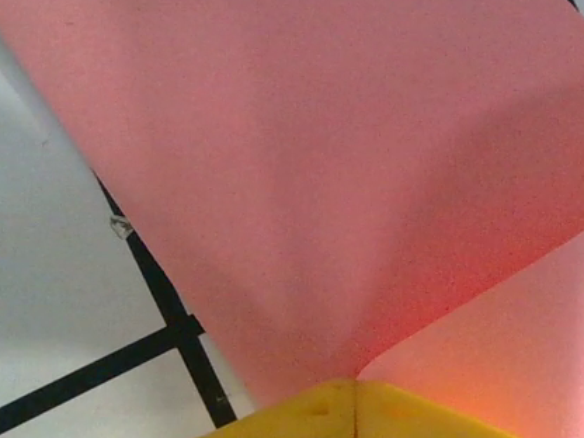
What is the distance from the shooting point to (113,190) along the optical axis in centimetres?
9.9

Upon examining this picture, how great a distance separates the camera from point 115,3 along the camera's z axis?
101mm

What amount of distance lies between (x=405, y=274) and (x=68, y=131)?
2.57 inches

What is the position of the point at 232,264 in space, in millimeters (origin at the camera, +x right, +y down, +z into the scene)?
(-10, 8, 100)

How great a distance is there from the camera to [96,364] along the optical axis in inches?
3.81

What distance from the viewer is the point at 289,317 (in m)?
0.101

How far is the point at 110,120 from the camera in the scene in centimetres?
9.9

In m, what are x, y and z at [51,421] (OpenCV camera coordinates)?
(-0.039, 0.033, 0.095)

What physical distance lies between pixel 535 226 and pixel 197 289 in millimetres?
67

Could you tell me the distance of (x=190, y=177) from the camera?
100 millimetres

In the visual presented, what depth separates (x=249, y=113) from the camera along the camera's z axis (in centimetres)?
10.2

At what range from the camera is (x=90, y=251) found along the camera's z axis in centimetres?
9.8

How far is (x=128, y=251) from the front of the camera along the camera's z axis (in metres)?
0.098

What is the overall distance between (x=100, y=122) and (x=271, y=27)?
0.116ft

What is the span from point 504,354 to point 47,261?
0.084 meters

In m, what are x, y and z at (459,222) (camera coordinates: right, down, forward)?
(0.033, 0.001, 0.106)

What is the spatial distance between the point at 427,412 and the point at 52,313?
0.063 meters

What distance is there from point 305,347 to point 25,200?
0.177ft
